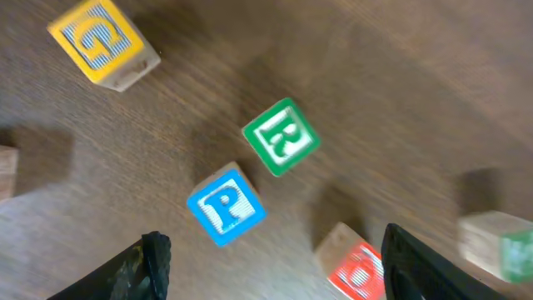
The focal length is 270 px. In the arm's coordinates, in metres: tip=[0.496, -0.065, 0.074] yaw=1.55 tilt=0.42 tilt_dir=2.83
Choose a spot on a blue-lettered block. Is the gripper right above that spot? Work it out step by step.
Blue-lettered block: pixel (228, 211)
Where the gripper would land: (253, 208)
Gap right in the image ≈ -0.013 m
Gap up in the image ≈ -0.001 m
Image right, in the arm's axes = (cos(yaw), sin(yaw)) = (cos(1.55), sin(1.55)) = (0.021, 1.000)
Image up, in the arm's axes = (-sin(yaw), cos(yaw)) = (-1.000, 0.021)
Move = gap right × image right + gap up × image up = -0.013 × (0.021, 1.000) + (-0.001) × (-1.000, 0.021) = (0.001, -0.013) m
Target = tip + move = (0.496, -0.065) + (0.001, -0.013) = (0.497, -0.078) m
Length of the move = √(0.001² + (-0.013)²) = 0.013 m
Lined up (within 0.02 m)? 0.013 < 0.02, so yes
